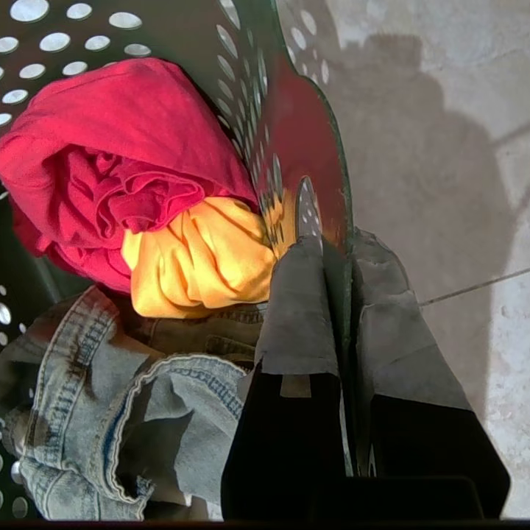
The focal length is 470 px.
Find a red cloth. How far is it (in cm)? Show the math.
Location: (135, 174)
Opposite edges: (56, 81), (150, 229)
Apparent size = √((150 − 56)² + (229 − 81)²) = 175 px
Real size ≈ 8.9 cm
Depth = focal length × real size / apparent size = 470 × 8.9 / 175 = 23.9 cm
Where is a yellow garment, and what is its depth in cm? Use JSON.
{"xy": [200, 262], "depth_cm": 27.2}
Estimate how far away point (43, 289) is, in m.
0.334
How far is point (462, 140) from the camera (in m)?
0.450
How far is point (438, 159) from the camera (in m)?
0.453
